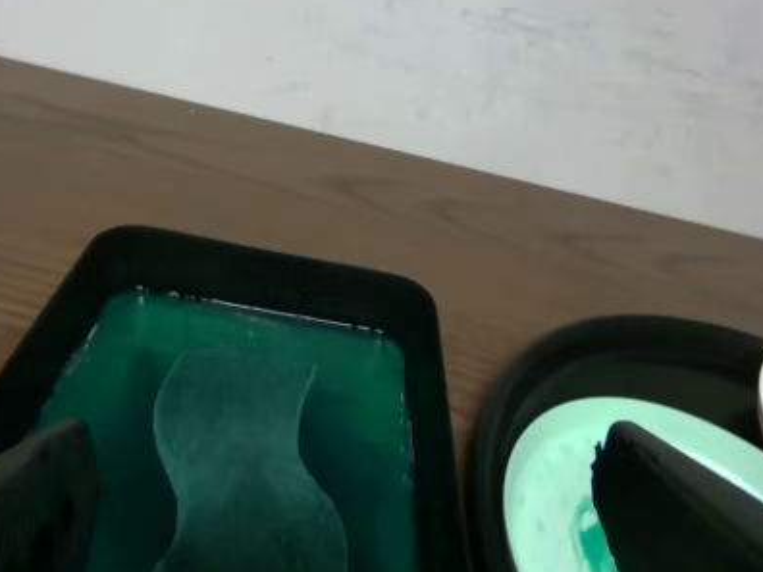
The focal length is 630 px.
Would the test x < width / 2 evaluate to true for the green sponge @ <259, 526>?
yes
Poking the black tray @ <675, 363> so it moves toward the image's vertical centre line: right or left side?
right
